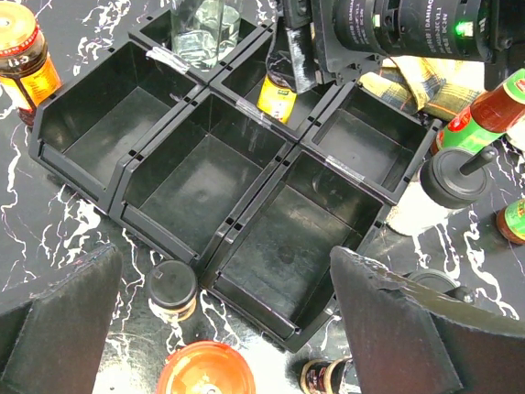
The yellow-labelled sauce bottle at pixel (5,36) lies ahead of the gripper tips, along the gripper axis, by 25.6 cm.
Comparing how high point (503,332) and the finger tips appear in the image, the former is lower.
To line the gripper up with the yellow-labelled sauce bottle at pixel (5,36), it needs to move 21.5 cm to the left.
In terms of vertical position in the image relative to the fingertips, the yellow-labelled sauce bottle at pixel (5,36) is further up.
